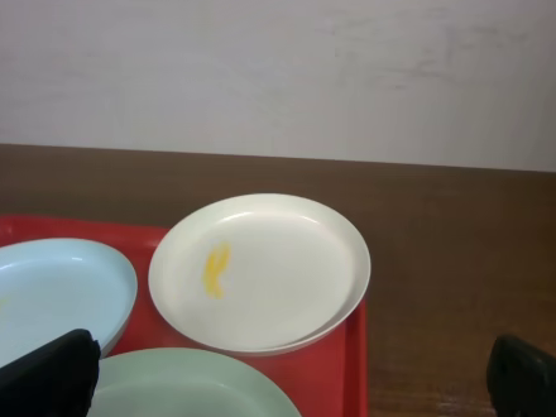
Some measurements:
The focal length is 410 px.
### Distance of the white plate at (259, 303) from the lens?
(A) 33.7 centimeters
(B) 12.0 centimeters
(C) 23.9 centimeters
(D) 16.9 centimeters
(A) 33.7 centimeters

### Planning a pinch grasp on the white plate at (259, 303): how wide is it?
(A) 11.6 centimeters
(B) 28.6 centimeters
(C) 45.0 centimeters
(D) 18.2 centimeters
(D) 18.2 centimeters

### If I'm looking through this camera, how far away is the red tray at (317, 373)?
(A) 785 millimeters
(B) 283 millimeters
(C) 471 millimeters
(B) 283 millimeters

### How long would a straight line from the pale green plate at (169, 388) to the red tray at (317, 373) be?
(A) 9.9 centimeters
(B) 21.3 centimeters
(A) 9.9 centimeters

